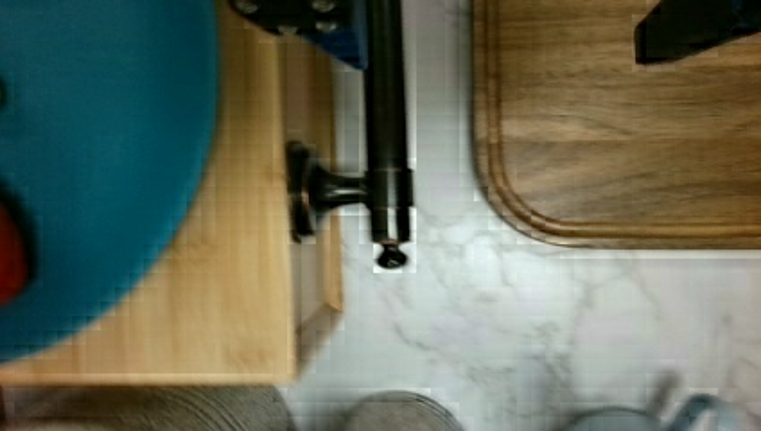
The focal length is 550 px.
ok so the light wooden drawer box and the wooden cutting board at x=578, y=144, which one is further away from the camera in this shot the wooden cutting board
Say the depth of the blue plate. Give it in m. approximately 0.236 m
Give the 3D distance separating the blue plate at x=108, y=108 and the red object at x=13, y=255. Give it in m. approximately 0.071 m
